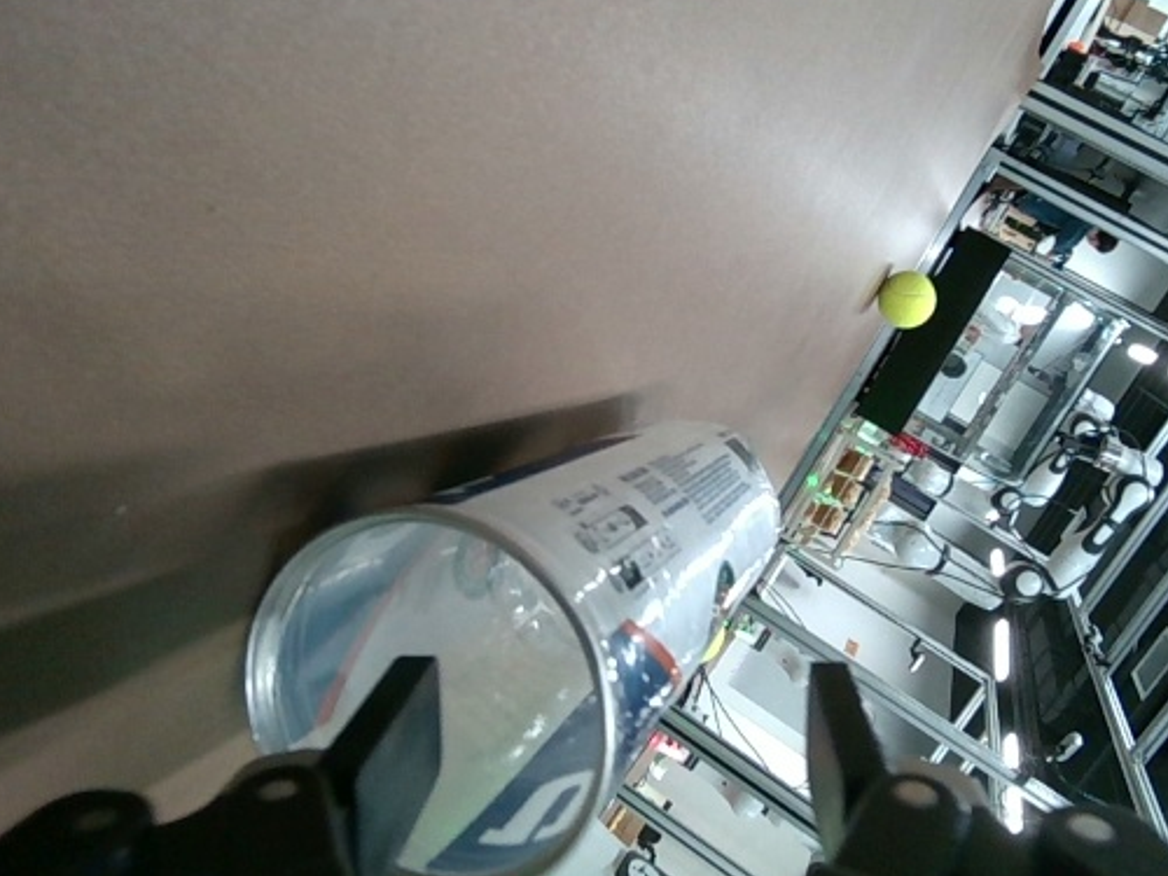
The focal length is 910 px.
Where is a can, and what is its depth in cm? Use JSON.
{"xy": [566, 585], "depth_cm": 16.2}
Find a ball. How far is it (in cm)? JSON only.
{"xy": [909, 297], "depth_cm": 109.4}
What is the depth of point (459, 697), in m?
0.190
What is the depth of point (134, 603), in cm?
13.4
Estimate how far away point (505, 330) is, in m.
0.200
